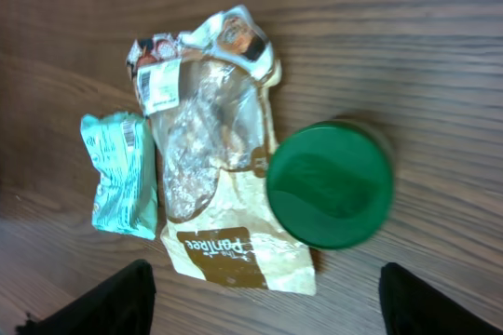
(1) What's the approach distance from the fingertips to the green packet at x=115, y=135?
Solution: The green packet at x=115, y=135: 7.7 inches.
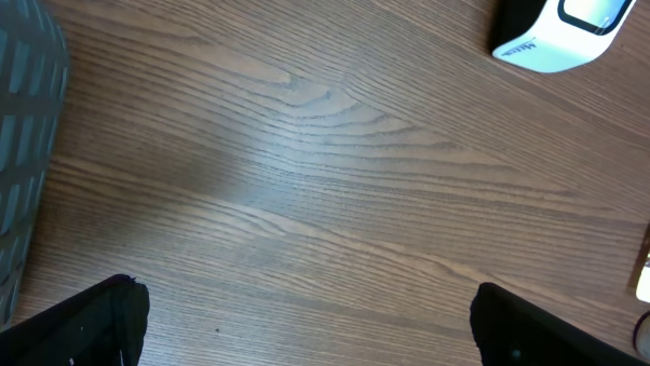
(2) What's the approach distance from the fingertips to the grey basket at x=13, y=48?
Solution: The grey basket at x=13, y=48: 3.2 inches.
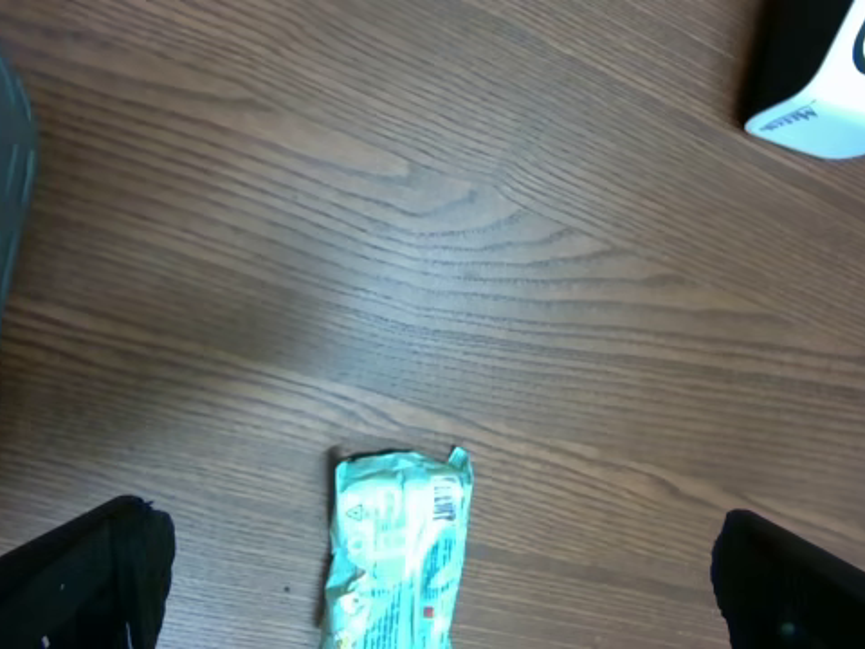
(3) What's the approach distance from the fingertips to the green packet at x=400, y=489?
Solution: The green packet at x=400, y=489: 6.5 inches.
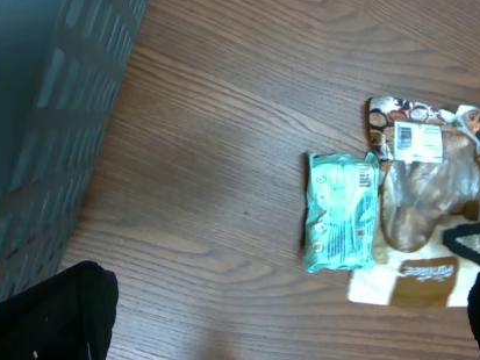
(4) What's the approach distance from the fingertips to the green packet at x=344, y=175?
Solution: The green packet at x=344, y=175: 10.3 inches.
